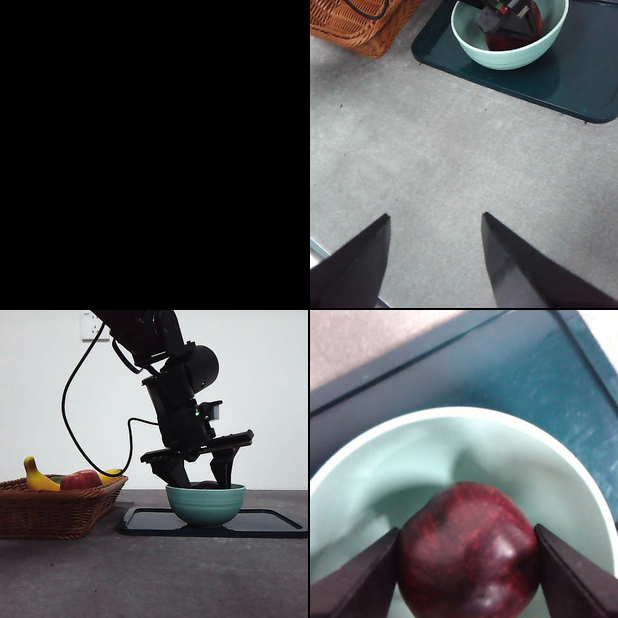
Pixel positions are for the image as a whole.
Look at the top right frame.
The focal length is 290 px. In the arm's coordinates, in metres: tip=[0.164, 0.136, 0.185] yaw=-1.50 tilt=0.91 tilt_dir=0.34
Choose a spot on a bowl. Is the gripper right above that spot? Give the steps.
Bowl: pixel (506, 61)
Where the gripper would land: (492, 269)
Error right in the picture ≈ 0.038 m
Error up in the picture ≈ 0.194 m
Picture right, in the arm's axes = (cos(yaw), sin(yaw)) = (cos(-1.50), sin(-1.50)) = (0.071, -0.997)
Picture up, in the arm's axes = (-sin(yaw), cos(yaw)) = (0.997, 0.071)
Move = error right × picture right + error up × picture up = 0.038 × (0.071, -0.997) + 0.194 × (0.997, 0.071) = (0.196, -0.024) m
New position = tip + move = (0.164, 0.136) + (0.196, -0.024) = (0.360, 0.112) m
Distance to move = √(0.196² + (-0.024)²) = 0.197 m
Lined up (within 0.02 m)? 0.197 ≥ 0.02, so no
